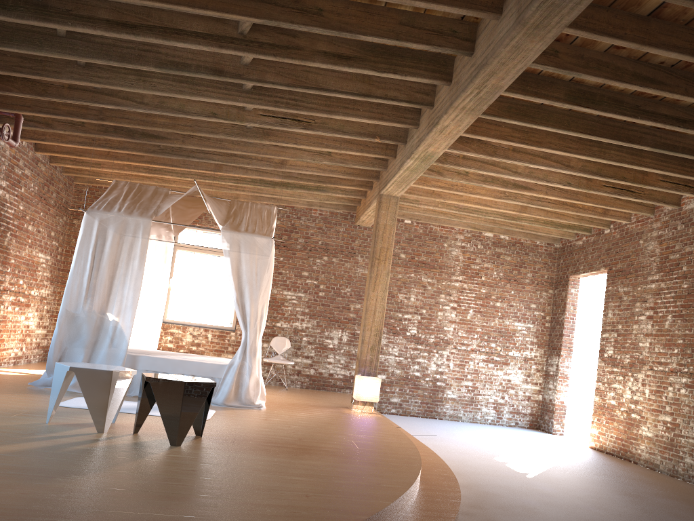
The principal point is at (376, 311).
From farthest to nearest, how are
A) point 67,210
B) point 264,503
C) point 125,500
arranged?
point 67,210 → point 264,503 → point 125,500

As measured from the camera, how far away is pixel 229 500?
324 centimetres

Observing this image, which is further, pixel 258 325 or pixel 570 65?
pixel 258 325

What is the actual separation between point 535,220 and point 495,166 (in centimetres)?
290

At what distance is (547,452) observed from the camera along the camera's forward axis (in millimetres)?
8794

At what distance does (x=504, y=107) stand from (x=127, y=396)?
5270 millimetres

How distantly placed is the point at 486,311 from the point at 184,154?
6.23m

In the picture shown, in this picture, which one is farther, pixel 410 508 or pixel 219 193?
pixel 219 193

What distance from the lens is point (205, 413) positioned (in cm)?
498

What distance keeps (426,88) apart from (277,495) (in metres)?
4.29

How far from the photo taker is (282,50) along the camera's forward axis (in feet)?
16.9

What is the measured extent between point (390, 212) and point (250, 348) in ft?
9.43

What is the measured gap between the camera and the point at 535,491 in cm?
592

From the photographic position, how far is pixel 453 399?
11457mm

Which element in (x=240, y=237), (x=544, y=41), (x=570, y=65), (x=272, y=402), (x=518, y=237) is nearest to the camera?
(x=544, y=41)

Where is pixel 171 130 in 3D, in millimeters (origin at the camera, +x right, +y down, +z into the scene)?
(-2488, -2195, 7228)

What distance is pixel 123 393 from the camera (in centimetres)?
483

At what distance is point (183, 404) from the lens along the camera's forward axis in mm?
4505

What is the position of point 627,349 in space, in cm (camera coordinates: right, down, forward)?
(388, 57, 922)

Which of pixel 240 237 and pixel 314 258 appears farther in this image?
pixel 314 258

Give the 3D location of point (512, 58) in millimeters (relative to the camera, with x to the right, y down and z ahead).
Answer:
(981, -1847, 4347)

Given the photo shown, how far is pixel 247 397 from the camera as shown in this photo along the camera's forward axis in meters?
7.18

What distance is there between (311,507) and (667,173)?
6.07 m
